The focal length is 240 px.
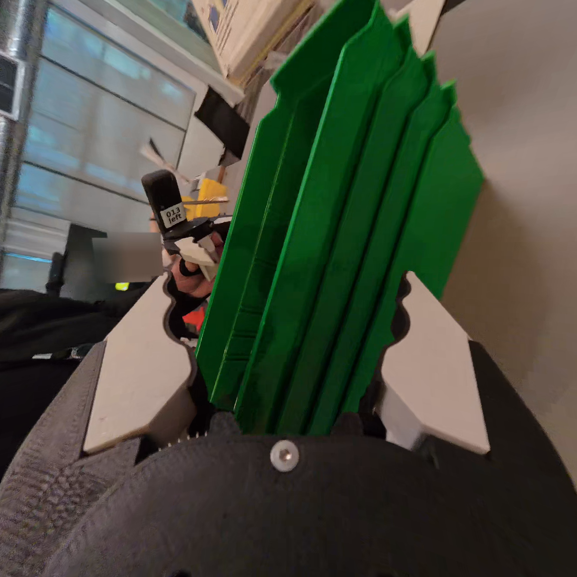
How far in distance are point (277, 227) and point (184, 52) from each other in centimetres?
567.4

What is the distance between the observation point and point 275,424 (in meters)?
0.149

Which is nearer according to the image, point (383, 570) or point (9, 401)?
point (383, 570)

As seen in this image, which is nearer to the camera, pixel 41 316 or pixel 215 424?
pixel 215 424

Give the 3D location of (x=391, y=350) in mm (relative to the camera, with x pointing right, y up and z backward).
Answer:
(33, -20, -78)

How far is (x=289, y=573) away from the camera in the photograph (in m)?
0.036

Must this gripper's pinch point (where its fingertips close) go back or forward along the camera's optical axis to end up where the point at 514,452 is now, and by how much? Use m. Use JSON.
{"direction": "back", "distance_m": 0.099}

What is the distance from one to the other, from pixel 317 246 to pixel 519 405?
9.8 centimetres

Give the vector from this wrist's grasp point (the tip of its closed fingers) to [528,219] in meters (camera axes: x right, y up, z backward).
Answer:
(0.185, 0.038, -0.035)

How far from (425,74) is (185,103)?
584.4cm

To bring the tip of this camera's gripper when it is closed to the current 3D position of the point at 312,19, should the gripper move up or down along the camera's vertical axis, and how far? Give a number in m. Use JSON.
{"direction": "up", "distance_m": 0.415}

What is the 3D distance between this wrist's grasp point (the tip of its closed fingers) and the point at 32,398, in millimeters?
329

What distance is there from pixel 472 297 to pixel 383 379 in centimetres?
19.0

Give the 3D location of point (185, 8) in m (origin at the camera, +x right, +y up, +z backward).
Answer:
(-1.675, 4.557, -3.940)

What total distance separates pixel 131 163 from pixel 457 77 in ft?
17.992

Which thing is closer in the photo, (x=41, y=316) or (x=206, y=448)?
(x=206, y=448)

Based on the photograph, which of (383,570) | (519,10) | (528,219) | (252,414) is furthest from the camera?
(519,10)

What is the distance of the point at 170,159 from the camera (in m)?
4.651

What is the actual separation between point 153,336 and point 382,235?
136 millimetres

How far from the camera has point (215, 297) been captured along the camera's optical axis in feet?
0.676

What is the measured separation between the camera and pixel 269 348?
0.133 meters

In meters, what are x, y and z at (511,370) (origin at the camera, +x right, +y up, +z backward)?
(0.163, -0.060, -0.177)

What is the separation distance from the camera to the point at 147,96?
13.890 ft

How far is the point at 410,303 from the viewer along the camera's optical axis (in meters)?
0.100

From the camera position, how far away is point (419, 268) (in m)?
0.184

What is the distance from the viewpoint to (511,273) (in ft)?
0.619

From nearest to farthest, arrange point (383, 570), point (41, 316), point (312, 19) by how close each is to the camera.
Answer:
1. point (383, 570)
2. point (41, 316)
3. point (312, 19)
